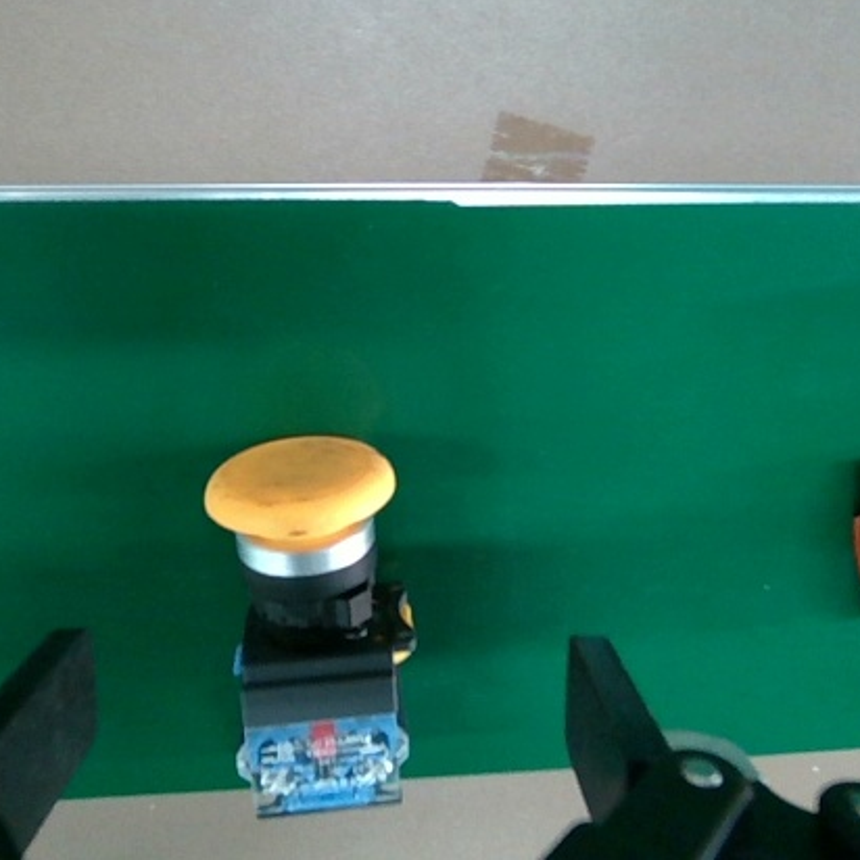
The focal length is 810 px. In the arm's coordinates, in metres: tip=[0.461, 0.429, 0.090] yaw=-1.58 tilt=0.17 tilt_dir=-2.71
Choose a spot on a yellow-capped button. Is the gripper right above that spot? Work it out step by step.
Yellow-capped button: pixel (303, 579)
Where the gripper would land: (338, 656)
Offset right in the picture ≈ -0.005 m
Offset up in the picture ≈ 0.022 m
Picture right, in the arm's axes = (cos(yaw), sin(yaw)) = (cos(-1.58), sin(-1.58)) = (-0.009, -1.000)
Picture up, in the arm's axes = (-sin(yaw), cos(yaw)) = (1.000, -0.009)
Move = offset right · picture right + offset up · picture up = -0.005 · (-0.009, -1.000) + 0.022 · (1.000, -0.009) = (0.022, 0.005) m
Goal = tip + move = (0.461, 0.429) + (0.022, 0.005) = (0.483, 0.434) m
Length of the move = √(0.022² + 0.005²) = 0.023 m
Lined up (within 0.02 m)? 0.023 ≥ 0.02, so no
